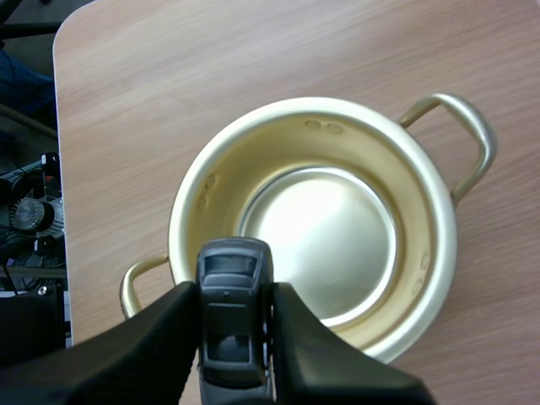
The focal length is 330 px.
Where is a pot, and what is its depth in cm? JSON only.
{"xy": [319, 177], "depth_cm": 25.7}
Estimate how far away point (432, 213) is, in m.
0.173
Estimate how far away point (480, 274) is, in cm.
22.1
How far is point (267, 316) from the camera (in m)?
0.110
